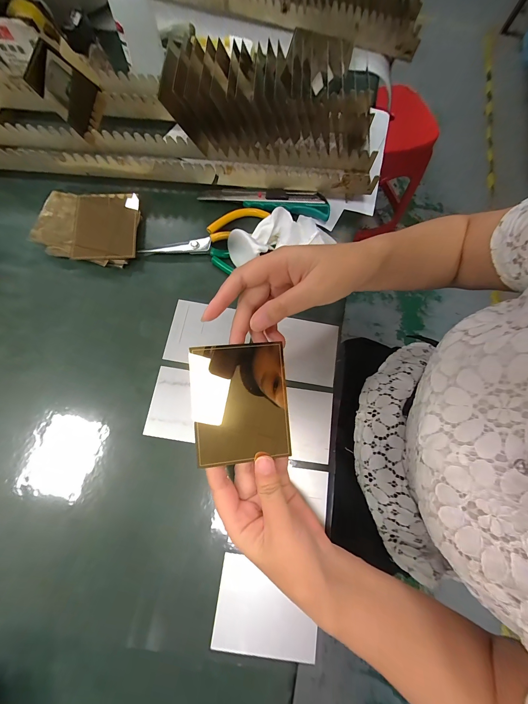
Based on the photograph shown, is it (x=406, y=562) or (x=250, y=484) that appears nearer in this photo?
(x=250, y=484)

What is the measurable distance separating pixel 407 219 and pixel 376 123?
1.04m

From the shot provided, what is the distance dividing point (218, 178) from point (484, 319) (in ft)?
1.16

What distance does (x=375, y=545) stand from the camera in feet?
1.24

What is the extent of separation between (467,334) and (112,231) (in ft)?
1.40

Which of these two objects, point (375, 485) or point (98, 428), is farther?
point (375, 485)

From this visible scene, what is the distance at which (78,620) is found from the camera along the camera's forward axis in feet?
0.84

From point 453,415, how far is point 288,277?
0.20m

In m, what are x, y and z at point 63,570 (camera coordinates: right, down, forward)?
(-0.196, 0.213, 0.264)

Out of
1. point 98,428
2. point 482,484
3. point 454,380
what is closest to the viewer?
point 482,484

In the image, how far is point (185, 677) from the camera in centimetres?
24.9

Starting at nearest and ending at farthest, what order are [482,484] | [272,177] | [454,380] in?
[482,484] < [454,380] < [272,177]

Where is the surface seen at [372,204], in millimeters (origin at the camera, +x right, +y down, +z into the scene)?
(158, -215, 394)

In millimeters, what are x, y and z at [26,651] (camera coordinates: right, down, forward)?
(-218, 276, 249)

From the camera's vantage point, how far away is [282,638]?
268mm

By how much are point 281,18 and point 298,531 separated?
0.73 meters

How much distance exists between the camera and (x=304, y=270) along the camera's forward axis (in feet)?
0.74

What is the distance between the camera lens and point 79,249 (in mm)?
342

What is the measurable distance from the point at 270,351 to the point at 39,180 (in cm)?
42.7

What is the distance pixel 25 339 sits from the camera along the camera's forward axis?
333 millimetres

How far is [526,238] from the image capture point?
0.24 meters

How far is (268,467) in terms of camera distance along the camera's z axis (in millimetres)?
221

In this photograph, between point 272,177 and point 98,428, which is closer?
point 98,428
